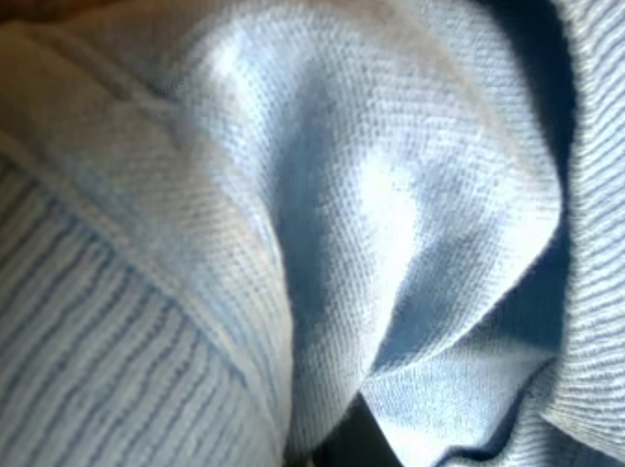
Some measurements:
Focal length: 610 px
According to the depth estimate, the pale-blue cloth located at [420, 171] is 3 inches from the camera.
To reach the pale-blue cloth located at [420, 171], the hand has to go right.
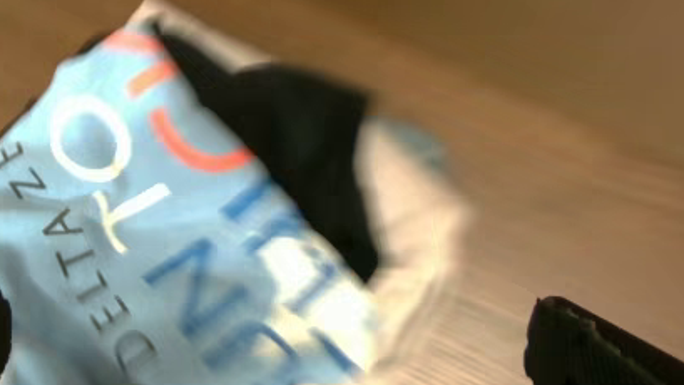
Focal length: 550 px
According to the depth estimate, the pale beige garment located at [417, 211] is 13 inches from the camera.
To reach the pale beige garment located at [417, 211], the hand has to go right.
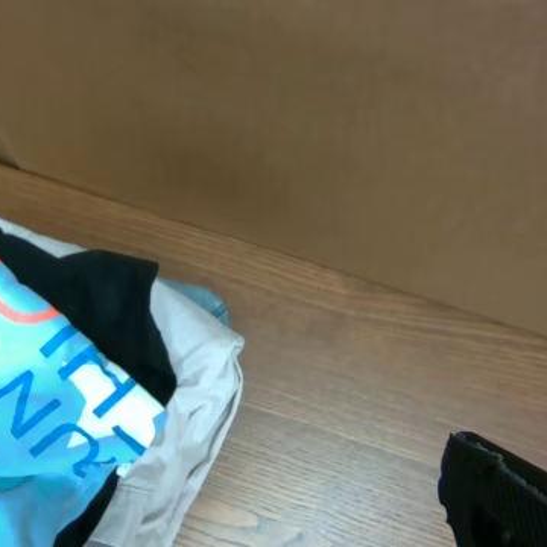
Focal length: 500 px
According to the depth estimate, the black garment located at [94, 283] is 15 inches from the camera.
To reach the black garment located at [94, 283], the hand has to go left.
